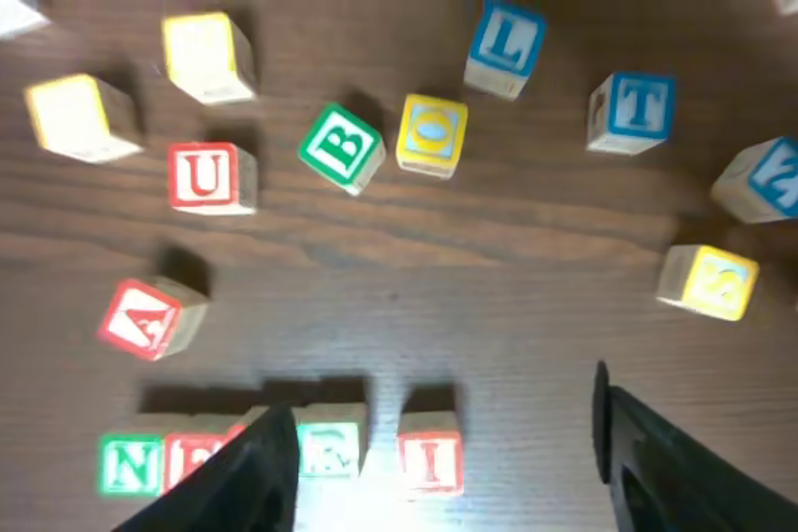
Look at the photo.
1. The patterned cube located at (633, 101) — depth?
The camera is 226 millimeters from the patterned cube located at (633, 101).
2. Sideways adjustment for the red-faced cube located at (212, 169)?
It's 105 millimeters left.
3. Estimate the distance between the camera and the yellow-faced cube located at (432, 133).
Looks like 224 millimeters.
4. How much approach distance remains between the fingertips and the red-faced cube located at (212, 169)?
148 millimeters ahead.
5. In the gripper frame, how far must I translate up or down so I'm aligned with the red-faced cube located at (212, 169)?
I'd say 19 millimeters up.
